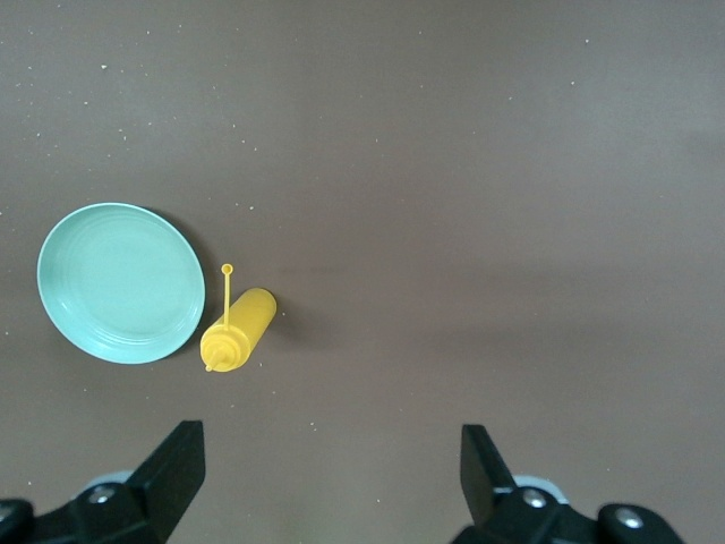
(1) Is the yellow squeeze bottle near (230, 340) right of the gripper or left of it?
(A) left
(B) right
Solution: (A) left
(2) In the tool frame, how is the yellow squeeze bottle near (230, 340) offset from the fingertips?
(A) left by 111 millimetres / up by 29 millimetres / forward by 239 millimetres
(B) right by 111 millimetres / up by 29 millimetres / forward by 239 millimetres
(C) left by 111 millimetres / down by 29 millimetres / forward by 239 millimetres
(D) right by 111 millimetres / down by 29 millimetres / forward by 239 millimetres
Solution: (C) left by 111 millimetres / down by 29 millimetres / forward by 239 millimetres
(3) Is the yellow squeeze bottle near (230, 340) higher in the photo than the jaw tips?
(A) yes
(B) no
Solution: (A) yes
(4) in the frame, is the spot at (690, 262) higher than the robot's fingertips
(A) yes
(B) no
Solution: (A) yes
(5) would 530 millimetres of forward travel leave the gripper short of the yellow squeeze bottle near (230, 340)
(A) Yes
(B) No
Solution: (B) No
